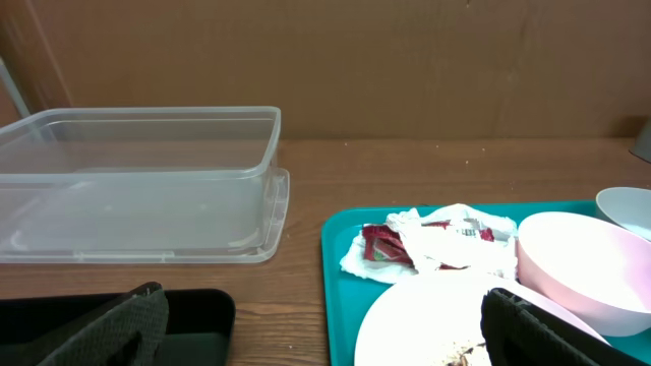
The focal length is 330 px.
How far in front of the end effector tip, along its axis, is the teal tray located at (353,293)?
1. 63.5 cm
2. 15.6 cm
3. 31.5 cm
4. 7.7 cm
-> 2.
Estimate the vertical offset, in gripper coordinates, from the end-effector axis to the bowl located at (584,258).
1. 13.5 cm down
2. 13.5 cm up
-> 1.
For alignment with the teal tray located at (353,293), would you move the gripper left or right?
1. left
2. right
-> 2.
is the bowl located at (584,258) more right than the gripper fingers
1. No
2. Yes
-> 2.
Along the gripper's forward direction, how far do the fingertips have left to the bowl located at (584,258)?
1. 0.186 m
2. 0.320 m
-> 1.
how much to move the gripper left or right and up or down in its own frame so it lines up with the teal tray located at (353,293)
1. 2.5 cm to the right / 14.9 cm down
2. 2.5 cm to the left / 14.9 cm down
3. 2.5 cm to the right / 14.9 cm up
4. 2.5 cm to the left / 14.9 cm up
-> 1.
